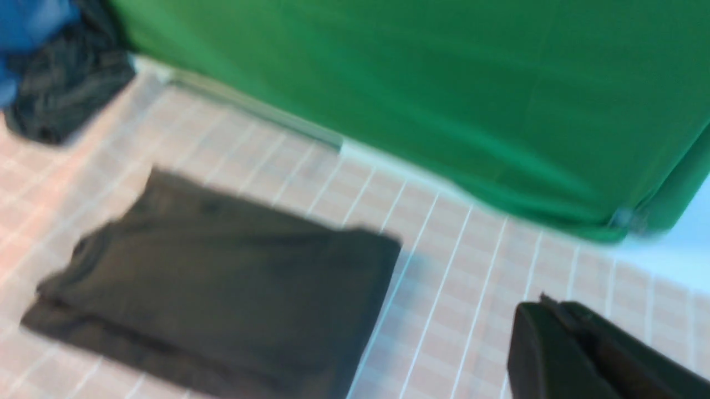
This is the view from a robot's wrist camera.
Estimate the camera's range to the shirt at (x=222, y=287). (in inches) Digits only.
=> 22.8
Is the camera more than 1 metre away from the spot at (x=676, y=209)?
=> No
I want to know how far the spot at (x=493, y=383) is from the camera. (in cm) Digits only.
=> 54.8
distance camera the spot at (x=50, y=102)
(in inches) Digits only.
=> 30.5
